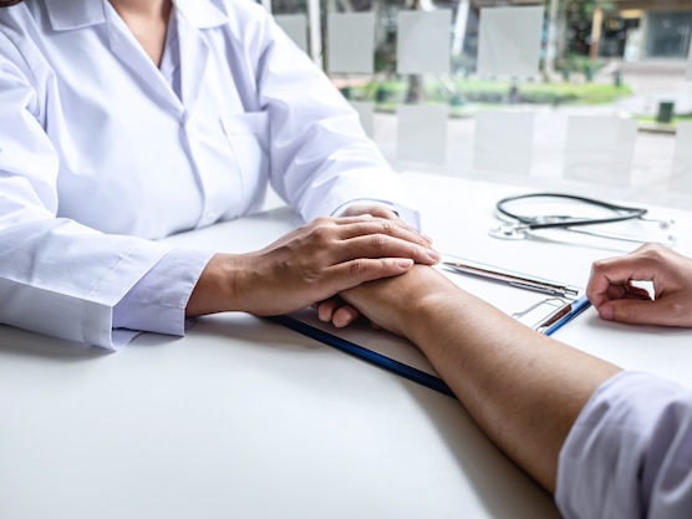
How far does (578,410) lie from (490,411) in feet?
0.24

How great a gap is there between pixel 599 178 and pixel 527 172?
156 millimetres

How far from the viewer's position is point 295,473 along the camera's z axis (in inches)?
16.1

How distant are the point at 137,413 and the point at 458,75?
1.11 meters

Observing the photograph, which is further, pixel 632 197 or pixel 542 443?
pixel 632 197

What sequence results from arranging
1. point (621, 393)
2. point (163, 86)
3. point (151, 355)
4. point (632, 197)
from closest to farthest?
1. point (621, 393)
2. point (151, 355)
3. point (163, 86)
4. point (632, 197)

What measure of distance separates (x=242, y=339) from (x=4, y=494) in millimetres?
255

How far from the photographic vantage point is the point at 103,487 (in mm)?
402

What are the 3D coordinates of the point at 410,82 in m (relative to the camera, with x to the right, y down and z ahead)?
(0.16, -0.44, 1.44)

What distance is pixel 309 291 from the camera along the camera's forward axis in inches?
25.0

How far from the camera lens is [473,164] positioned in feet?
4.45

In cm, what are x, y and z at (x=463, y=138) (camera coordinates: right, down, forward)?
(28, -29, 137)

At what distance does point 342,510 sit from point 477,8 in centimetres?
117

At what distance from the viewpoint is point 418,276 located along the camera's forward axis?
0.65 meters

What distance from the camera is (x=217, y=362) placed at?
0.56 metres

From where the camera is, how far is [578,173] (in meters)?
1.21

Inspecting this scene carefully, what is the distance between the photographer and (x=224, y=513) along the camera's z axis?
38 centimetres

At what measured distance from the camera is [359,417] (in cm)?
47

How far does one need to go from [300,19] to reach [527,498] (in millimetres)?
1459

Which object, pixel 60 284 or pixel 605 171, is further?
pixel 605 171

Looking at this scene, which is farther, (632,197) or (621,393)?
(632,197)

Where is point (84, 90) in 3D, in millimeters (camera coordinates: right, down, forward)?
(-368, -238, 825)

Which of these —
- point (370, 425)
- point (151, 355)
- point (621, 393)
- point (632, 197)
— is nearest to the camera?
point (621, 393)
